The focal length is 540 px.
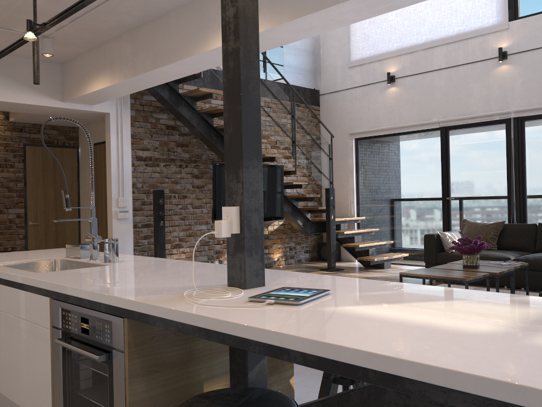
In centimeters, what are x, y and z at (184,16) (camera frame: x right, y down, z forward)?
(-71, -154, 444)

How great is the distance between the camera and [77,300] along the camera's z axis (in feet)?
6.79

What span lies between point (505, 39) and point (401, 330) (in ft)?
22.5

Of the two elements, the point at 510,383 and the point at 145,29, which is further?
the point at 145,29

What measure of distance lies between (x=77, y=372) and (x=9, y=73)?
15.4 feet

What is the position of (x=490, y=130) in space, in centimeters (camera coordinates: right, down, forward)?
(299, -99, 726)

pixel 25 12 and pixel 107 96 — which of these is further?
pixel 107 96

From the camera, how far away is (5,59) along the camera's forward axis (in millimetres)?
5767

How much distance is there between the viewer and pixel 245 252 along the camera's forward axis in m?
1.90

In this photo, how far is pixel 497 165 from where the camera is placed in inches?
284

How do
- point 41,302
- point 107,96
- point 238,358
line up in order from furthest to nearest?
1. point 107,96
2. point 41,302
3. point 238,358

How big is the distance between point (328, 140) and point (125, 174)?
3815 millimetres

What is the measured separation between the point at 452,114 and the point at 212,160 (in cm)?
347

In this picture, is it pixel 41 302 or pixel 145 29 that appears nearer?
pixel 41 302

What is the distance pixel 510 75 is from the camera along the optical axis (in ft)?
22.9

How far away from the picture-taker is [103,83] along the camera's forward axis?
548 cm

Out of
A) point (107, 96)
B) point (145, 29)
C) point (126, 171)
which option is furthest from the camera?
point (126, 171)

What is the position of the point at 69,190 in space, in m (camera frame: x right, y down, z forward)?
(-2.99, -0.19, 8.01)

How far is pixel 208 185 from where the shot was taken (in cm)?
762

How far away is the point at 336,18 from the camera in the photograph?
354cm

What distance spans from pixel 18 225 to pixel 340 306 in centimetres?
702

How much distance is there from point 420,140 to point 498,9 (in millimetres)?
2035

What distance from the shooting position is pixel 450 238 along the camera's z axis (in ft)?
21.2
